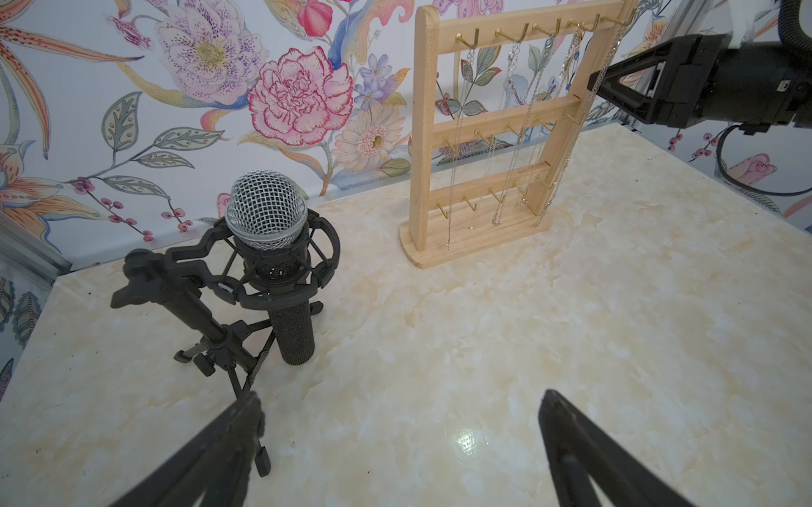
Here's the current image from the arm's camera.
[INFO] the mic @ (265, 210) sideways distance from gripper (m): left: 0.086
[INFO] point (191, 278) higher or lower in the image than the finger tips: higher
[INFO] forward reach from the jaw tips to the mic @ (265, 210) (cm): 10.8
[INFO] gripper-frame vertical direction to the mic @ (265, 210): up
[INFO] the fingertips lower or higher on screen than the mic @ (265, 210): lower
